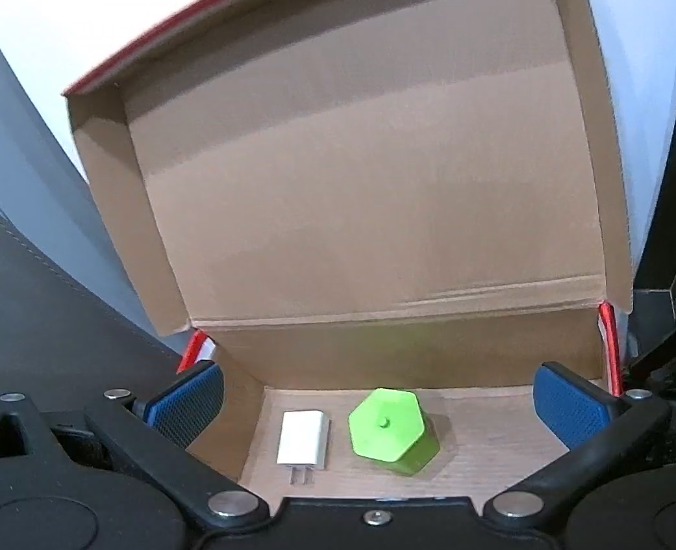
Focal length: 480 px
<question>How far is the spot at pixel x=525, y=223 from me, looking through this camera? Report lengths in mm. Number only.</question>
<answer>227</answer>
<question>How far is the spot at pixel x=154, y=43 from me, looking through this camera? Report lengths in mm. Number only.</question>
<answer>246</answer>
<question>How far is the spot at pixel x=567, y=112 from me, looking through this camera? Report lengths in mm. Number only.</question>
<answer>195</answer>
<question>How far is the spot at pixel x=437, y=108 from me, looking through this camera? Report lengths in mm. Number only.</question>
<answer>221</answer>
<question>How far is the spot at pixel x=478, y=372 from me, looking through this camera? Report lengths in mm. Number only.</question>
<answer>314</answer>
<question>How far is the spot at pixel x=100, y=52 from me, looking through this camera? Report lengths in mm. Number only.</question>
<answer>308</answer>
